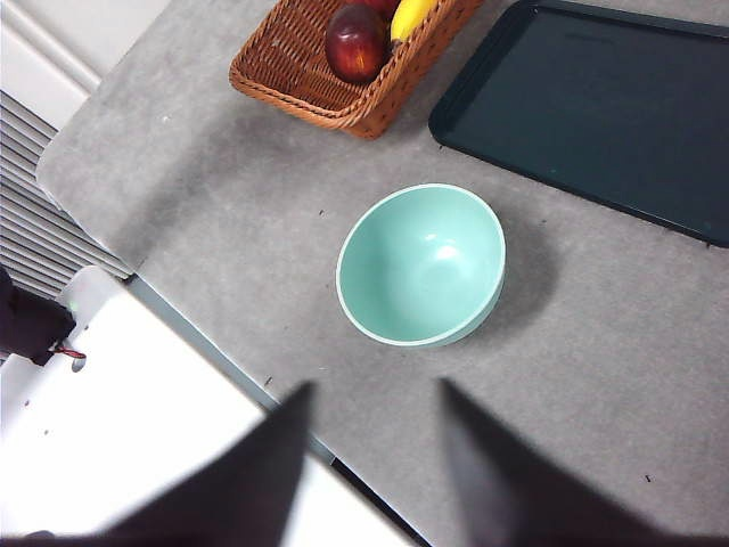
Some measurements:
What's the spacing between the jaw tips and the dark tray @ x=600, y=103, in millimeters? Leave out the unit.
361
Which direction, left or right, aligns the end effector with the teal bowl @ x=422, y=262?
right
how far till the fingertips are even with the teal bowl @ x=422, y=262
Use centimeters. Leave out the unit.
26.5
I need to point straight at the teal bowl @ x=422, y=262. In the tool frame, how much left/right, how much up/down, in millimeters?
right: 37, down: 64
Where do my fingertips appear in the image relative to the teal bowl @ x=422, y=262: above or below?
below
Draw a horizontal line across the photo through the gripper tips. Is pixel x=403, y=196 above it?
yes
